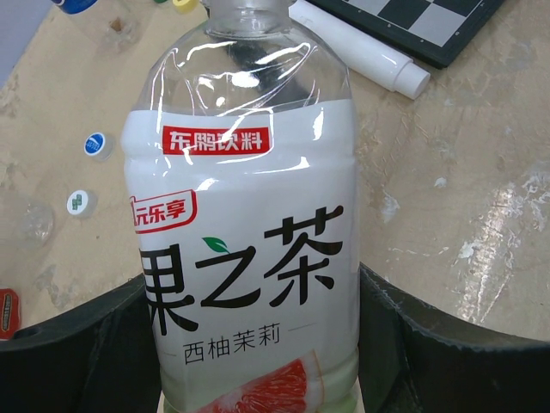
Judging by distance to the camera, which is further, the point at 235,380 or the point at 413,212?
the point at 413,212

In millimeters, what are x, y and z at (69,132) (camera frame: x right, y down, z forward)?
(-266, -97, 417)

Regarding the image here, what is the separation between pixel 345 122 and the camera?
8.6cm

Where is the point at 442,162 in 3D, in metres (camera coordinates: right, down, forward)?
(0.139, -0.040, 0.287)

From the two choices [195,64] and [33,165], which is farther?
[33,165]

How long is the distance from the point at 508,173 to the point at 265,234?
0.872ft

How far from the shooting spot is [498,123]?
28.3 cm

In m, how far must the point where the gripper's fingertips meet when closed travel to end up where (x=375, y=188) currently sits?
0.179

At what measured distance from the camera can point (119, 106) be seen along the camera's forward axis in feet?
1.333

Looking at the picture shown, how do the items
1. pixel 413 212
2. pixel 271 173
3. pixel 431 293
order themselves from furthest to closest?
pixel 413 212, pixel 431 293, pixel 271 173

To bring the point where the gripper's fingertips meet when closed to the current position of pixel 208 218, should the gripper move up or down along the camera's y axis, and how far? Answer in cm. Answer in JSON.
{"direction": "up", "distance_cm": 2.2}

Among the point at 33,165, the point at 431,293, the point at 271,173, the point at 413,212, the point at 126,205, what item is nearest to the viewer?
the point at 271,173

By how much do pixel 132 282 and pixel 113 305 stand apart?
22mm

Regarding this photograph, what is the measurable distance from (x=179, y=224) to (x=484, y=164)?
0.908ft

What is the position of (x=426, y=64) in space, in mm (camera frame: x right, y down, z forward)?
(137, -136, 311)

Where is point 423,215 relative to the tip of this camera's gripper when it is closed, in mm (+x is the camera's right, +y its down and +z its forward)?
(127, -19, 130)

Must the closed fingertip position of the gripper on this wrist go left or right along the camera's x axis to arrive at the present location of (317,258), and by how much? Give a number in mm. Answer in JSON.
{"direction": "right", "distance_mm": 18}

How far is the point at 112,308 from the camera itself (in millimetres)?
89

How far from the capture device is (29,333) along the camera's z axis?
73 mm

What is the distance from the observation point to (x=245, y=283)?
9.0cm

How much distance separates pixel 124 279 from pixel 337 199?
12.30 inches

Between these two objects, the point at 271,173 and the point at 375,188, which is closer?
the point at 271,173

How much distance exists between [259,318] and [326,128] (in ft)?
0.178

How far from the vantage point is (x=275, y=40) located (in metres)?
0.093

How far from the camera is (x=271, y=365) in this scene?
0.319 ft

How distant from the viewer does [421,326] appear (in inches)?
2.99

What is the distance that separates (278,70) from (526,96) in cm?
29.3
